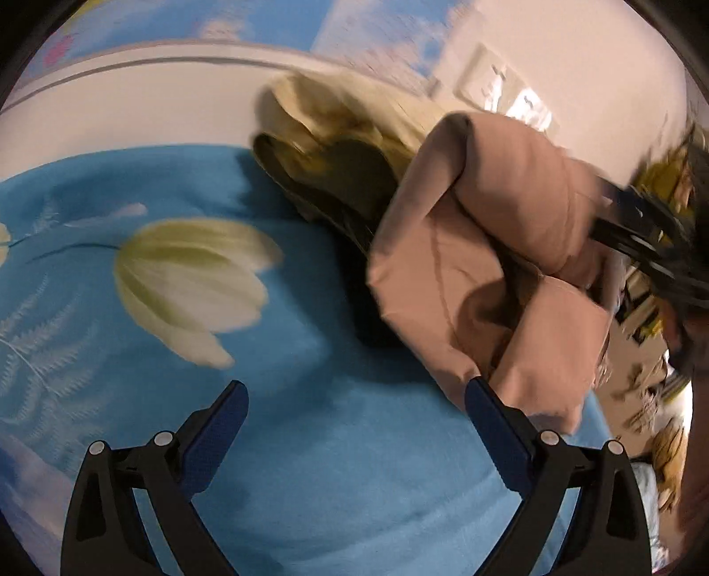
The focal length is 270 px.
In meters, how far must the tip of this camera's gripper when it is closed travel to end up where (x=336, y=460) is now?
0.064

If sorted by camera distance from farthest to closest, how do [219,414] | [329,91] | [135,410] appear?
[329,91], [135,410], [219,414]

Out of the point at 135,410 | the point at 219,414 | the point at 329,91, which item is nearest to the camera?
the point at 219,414

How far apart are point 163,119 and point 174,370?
0.715ft

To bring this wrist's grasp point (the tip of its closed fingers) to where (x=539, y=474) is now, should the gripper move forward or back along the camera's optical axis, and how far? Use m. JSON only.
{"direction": "back", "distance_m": 0.083}

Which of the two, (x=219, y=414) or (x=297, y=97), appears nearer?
(x=219, y=414)

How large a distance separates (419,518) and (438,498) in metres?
0.021

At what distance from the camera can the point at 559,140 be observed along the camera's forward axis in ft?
1.103

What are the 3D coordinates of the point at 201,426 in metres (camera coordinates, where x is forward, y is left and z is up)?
(0.069, 0.048, -0.040)

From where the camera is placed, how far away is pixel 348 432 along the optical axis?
157 mm

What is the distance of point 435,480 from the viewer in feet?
0.493

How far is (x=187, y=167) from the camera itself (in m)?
0.201

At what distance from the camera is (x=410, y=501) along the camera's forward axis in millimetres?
136

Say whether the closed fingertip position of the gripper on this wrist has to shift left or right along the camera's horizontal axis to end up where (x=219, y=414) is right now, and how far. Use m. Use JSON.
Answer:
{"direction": "left", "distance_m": 0.046}

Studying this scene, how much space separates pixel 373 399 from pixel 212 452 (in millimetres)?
124

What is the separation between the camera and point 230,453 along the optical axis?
0.123 meters

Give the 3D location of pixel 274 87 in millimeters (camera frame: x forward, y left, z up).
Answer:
(174, 70, 183)

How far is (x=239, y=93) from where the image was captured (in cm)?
17.5

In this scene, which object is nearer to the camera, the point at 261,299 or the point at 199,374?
the point at 199,374

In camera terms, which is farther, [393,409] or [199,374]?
[393,409]

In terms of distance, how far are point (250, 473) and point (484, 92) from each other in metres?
0.437

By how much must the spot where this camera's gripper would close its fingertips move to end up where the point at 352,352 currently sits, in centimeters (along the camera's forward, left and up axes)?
(6.6, 0.2, -0.4)

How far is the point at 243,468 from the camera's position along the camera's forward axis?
0.393 feet

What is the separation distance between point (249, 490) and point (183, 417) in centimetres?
5.6

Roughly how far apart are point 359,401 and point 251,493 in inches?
3.67

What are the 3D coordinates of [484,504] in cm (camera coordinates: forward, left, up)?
(14.5, -9.8, -15.6)

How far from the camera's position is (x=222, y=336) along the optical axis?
16.6cm
